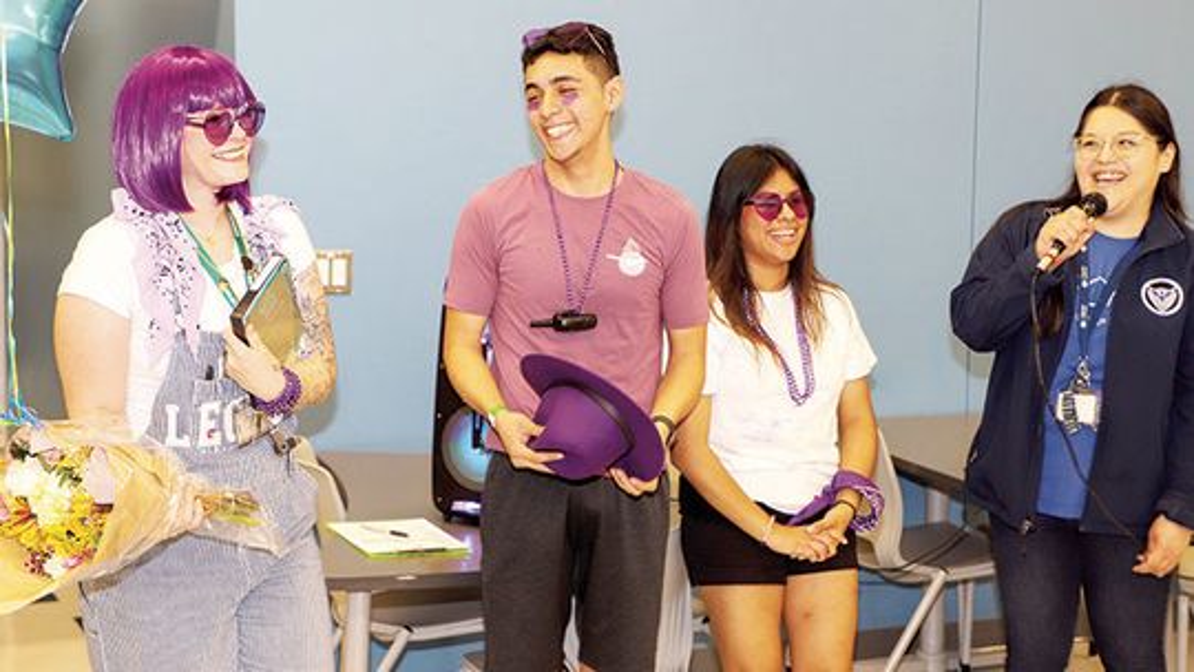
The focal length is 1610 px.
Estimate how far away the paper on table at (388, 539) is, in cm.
343.8
